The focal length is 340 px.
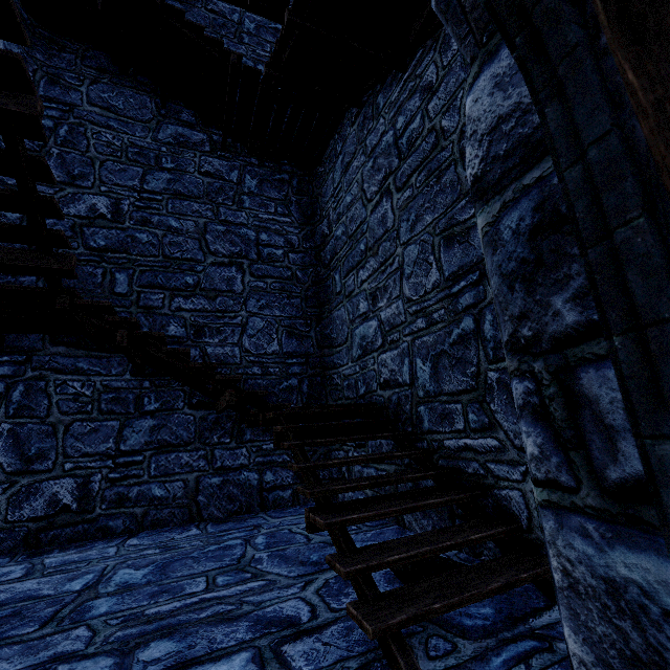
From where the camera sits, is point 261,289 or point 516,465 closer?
point 516,465

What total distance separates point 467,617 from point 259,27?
13032 millimetres

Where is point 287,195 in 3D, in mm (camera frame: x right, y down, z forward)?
(-1163, -3412, 8180)

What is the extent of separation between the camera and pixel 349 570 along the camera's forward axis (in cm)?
227

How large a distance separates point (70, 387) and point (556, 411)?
6.73 meters

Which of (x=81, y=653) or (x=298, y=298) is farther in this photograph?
(x=298, y=298)

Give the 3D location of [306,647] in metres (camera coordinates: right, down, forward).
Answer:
(-0.19, 2.06, 2.21)

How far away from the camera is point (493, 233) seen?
4.51 feet

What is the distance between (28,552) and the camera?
4723 millimetres

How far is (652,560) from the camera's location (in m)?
0.86

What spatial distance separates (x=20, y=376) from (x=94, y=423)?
131cm

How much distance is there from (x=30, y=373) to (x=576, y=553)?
278 inches

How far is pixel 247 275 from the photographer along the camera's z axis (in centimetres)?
721

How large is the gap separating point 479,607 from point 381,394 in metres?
2.91

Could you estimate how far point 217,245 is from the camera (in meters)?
7.14

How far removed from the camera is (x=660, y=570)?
0.85m

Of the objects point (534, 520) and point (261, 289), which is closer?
point (534, 520)

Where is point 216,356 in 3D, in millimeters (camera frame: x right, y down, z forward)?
(-2310, 417, 6512)

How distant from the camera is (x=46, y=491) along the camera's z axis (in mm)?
5035

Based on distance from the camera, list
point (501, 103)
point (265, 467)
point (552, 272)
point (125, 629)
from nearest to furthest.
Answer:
point (552, 272)
point (501, 103)
point (125, 629)
point (265, 467)

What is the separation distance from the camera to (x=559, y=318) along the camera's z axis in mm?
1104

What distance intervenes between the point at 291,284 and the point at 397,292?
333 cm

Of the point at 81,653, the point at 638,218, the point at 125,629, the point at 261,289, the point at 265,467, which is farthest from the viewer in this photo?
the point at 261,289
